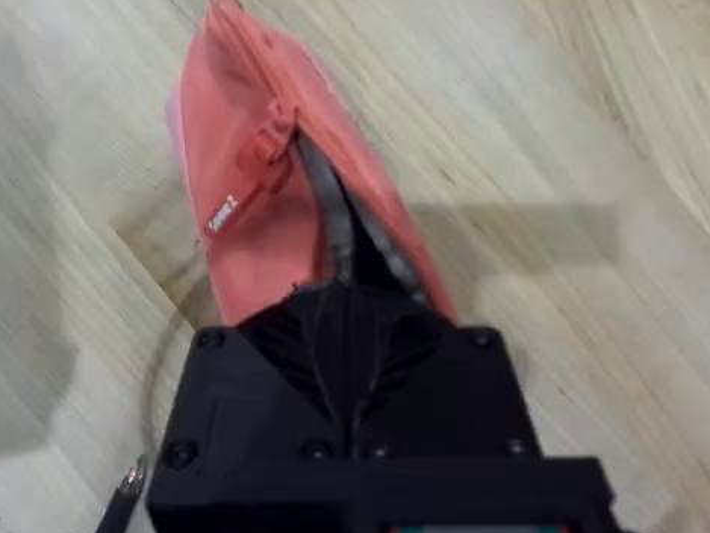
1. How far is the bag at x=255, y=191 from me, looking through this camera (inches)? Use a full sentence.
The range from the camera to the bag at x=255, y=191 is 8.1 in.
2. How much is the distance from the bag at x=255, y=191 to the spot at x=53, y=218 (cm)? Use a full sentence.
The vector from the bag at x=255, y=191 to the spot at x=53, y=218 has a length of 13.3 cm.
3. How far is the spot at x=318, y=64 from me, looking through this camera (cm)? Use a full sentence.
From the viewpoint of this photo, the spot at x=318, y=64 is 27.3 cm away.
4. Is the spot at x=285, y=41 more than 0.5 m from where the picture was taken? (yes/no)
No.
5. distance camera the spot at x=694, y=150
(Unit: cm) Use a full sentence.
From the lens, the spot at x=694, y=150 is about 27.4 cm away.
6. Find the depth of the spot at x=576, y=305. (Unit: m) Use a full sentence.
In this image, the depth of the spot at x=576, y=305 is roughly 0.276 m.
